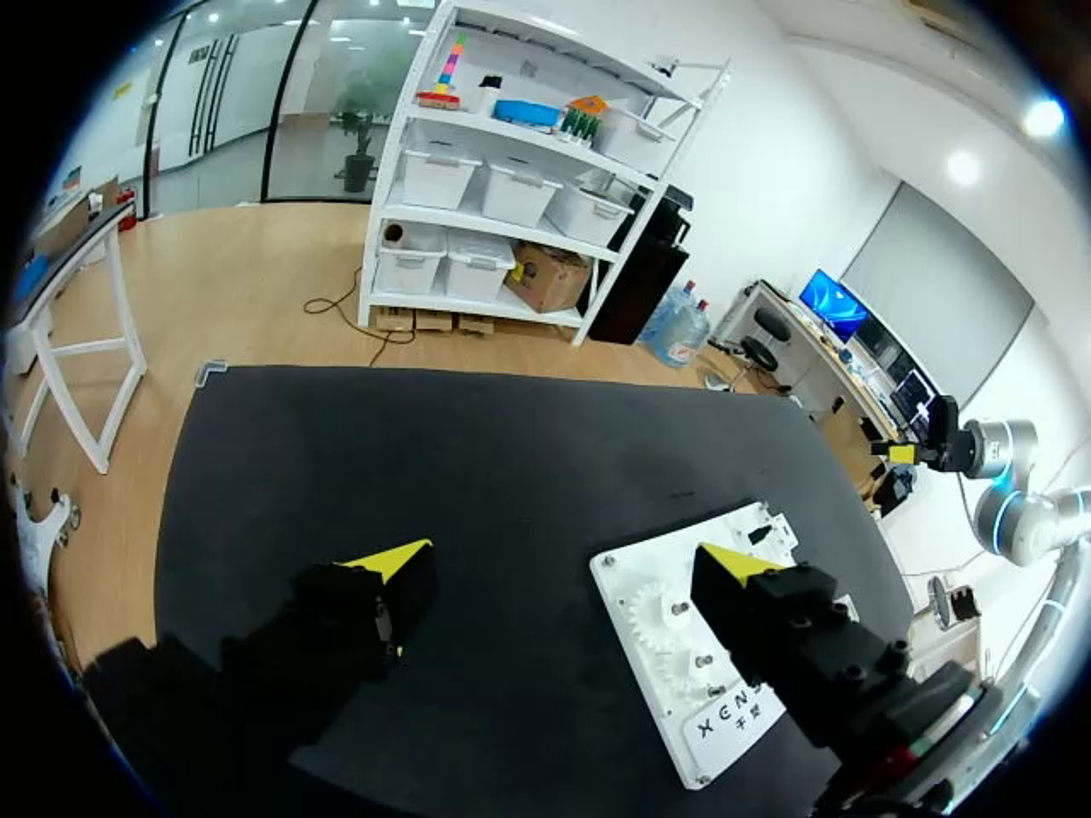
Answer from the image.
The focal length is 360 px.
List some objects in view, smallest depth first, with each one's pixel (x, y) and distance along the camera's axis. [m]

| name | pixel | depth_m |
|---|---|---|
| white plastic bin | [438, 174] | 1.058 |
| white plastic bin | [623, 137] | 1.098 |
| white plastic bin | [517, 191] | 1.169 |
| white storage shelf | [469, 215] | 1.192 |
| white plastic bin | [409, 268] | 1.279 |
| white plastic bin | [578, 213] | 1.291 |
| white plastic bin | [478, 268] | 1.394 |
| cardboard box | [387, 317] | 1.411 |
| cardboard box | [425, 319] | 1.462 |
| cardboard box | [548, 280] | 1.569 |
| cardboard box | [476, 324] | 1.575 |
| white storage shelf | [507, 305] | 1.604 |
| black office chair | [757, 353] | 1.930 |
| large water bottle | [681, 339] | 2.019 |
| large water bottle | [675, 299] | 2.043 |
| computer monitor | [827, 299] | 2.332 |
| white desk | [808, 362] | 2.423 |

